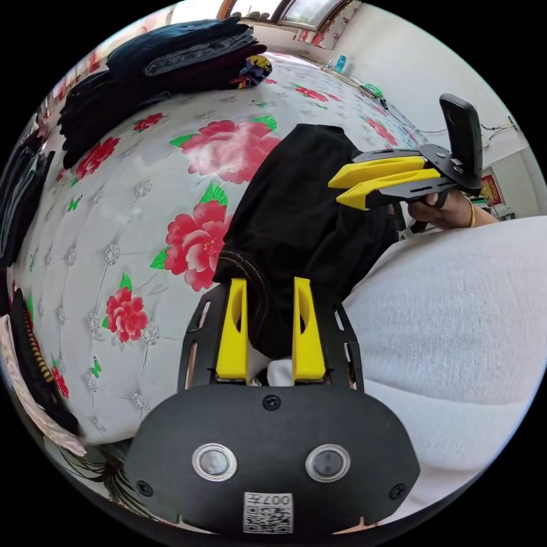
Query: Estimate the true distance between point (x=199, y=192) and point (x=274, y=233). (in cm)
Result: 12.9
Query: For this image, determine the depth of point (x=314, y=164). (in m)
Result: 0.252
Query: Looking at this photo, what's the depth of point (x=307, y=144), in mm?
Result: 250
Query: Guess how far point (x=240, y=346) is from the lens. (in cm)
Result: 7.1
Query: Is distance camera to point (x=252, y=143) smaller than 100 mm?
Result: no
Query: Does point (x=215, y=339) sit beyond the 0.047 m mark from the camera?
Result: yes
